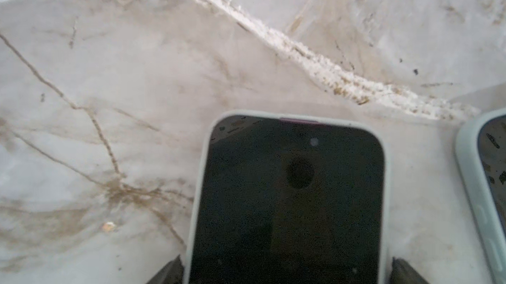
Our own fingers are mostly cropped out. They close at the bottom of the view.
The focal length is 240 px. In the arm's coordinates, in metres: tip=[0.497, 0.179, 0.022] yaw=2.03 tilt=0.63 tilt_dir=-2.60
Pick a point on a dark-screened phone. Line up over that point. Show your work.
Dark-screened phone: pixel (282, 221)
Where the gripper would land: (284, 272)
Gap right in the image ~ 0.000 m
Gap up in the image ~ 0.019 m
Image right, in the arm's axes = (cos(yaw), sin(yaw)) = (cos(2.03), sin(2.03)) = (-0.443, 0.896)
Image up, in the arm's axes = (-sin(yaw), cos(yaw)) = (-0.896, -0.443)
Move = gap right * image right + gap up * image up = 0.000 * (-0.443, 0.896) + 0.019 * (-0.896, -0.443) = (-0.017, -0.008) m
New position = tip + move = (0.497, 0.179) + (-0.017, -0.008) = (0.480, 0.171) m
Length of the move = sqrt((-0.017)**2 + (-0.008)**2) = 0.019 m
Lined up to begin with (within 0.02 m)? 0.019 < 0.02, so yes
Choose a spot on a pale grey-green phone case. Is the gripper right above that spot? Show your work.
Pale grey-green phone case: pixel (193, 221)
Where the gripper would land: (284, 272)
Gap right in the image ~ -0.034 m
Gap up in the image ~ 0.019 m
Image right, in the arm's axes = (cos(yaw), sin(yaw)) = (cos(2.03), sin(2.03)) = (-0.443, 0.896)
Image up, in the arm's axes = (-sin(yaw), cos(yaw)) = (-0.896, -0.443)
Move = gap right * image right + gap up * image up = -0.034 * (-0.443, 0.896) + 0.019 * (-0.896, -0.443) = (-0.002, -0.039) m
New position = tip + move = (0.497, 0.179) + (-0.002, -0.039) = (0.495, 0.140) m
Length of the move = sqrt((-0.002)**2 + (-0.039)**2) = 0.039 m
Lined up (within 0.02 m)? 0.039 >= 0.02, so no
